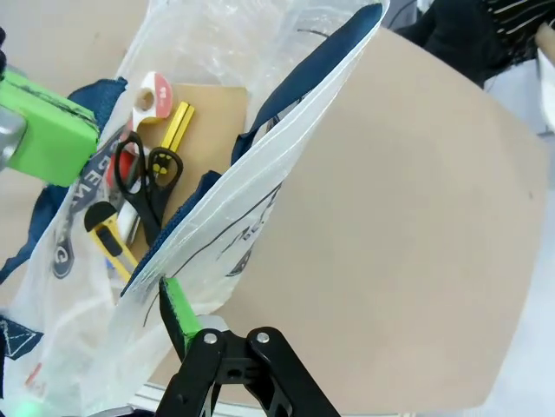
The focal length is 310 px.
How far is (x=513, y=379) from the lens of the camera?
30.9cm

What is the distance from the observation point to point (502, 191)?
311 mm

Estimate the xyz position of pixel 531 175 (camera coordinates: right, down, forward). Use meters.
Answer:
(0.327, -0.051, 0.309)

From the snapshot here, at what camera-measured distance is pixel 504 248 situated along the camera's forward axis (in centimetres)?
30.8

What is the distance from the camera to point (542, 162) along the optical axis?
30.5cm

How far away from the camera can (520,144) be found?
31.0cm

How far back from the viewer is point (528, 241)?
309 mm

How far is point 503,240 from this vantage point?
1.013ft

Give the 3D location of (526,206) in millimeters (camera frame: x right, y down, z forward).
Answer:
(316, -10, 310)

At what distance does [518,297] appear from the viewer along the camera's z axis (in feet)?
1.010

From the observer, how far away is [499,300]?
1.008 ft
